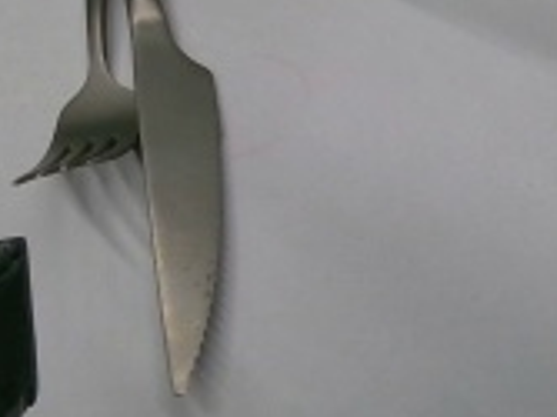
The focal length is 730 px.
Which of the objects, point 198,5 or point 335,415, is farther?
point 198,5

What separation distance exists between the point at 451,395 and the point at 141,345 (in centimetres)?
6.2

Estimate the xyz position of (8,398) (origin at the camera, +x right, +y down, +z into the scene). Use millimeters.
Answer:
(-29, 20, 77)

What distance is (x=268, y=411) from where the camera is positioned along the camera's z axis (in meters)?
0.134

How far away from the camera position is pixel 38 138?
192mm

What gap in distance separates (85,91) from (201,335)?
8.8 cm

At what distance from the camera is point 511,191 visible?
159 millimetres

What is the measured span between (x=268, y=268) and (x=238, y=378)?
1.01 inches

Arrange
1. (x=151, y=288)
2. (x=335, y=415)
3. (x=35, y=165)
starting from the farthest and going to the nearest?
(x=35, y=165) → (x=151, y=288) → (x=335, y=415)

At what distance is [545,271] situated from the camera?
145 mm

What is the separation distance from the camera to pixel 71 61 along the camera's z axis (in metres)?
0.211

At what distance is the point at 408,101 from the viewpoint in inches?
7.14

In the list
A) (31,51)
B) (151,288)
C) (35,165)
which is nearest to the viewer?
(151,288)

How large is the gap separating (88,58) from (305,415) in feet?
0.412

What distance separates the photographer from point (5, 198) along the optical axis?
0.589 ft

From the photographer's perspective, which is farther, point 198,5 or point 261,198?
point 198,5

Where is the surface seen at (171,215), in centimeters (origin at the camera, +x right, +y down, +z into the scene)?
(-2.4, 0.1, 16.3)

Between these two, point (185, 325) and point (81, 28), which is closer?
point (185, 325)

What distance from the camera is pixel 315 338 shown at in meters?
0.143

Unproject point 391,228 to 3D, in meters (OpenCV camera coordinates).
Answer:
(0.025, 0.004, 0.157)

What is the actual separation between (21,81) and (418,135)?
0.114 metres

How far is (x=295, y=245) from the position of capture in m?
0.158

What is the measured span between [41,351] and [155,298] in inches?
0.99
